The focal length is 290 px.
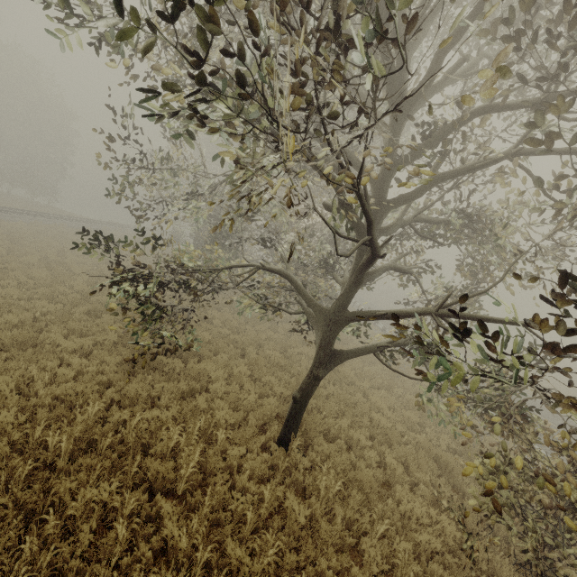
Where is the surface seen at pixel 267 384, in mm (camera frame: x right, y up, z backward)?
(-709, -3211, -9648)

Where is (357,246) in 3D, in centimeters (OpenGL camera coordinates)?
(106, 65, -444)

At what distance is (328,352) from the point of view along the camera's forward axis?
6719mm

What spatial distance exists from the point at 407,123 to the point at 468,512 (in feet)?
58.4

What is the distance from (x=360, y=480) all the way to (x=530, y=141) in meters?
6.85

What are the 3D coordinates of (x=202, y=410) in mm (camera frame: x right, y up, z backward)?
(-2274, -3227, -7621)

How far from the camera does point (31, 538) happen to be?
332cm

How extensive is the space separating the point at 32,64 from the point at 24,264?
33.0 metres

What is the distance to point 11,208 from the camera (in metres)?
25.5

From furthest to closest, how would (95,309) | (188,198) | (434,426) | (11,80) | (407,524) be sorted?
1. (11,80)
2. (95,309)
3. (434,426)
4. (188,198)
5. (407,524)

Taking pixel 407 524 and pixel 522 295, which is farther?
pixel 522 295

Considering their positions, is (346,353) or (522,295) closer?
(346,353)

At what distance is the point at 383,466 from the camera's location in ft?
25.7

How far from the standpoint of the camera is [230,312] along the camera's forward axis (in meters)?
16.8

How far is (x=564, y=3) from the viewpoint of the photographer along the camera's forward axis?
3268mm

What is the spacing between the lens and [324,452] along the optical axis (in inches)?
281

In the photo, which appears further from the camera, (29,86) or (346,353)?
(29,86)

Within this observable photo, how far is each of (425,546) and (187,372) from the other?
22.2 feet

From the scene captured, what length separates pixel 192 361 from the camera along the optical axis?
30.4ft

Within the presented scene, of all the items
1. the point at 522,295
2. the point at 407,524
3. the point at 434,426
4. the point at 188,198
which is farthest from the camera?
the point at 522,295

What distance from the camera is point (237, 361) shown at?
32.9 feet
